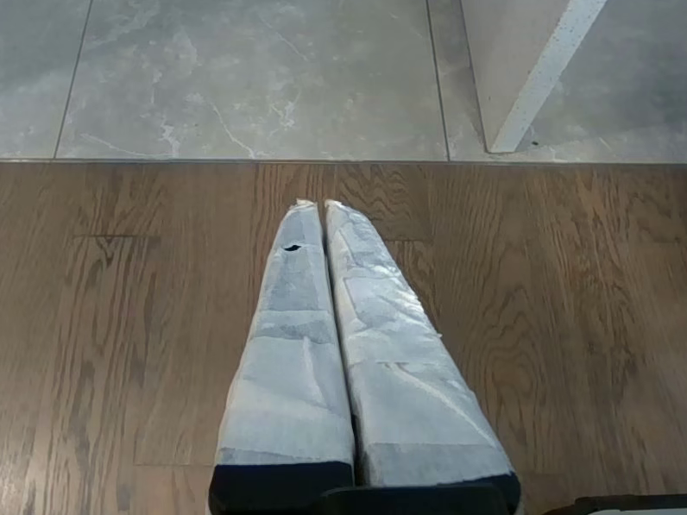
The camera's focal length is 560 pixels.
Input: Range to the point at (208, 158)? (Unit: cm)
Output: Approximately 84.3 cm.
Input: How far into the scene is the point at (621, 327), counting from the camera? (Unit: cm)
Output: It's about 79.3 cm away.
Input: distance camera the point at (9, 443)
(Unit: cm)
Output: Maybe 64.1 cm.
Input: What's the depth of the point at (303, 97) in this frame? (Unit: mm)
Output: 910 mm or so.
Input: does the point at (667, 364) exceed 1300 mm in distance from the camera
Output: Nope
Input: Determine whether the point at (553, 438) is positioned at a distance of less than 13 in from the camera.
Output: Nope
